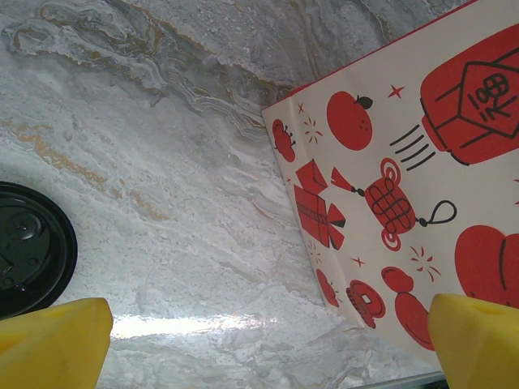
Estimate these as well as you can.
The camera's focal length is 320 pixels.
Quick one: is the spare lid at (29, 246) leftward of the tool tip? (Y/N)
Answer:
Y
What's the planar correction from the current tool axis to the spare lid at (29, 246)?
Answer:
158 mm left, 49 mm down
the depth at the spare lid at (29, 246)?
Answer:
209 mm
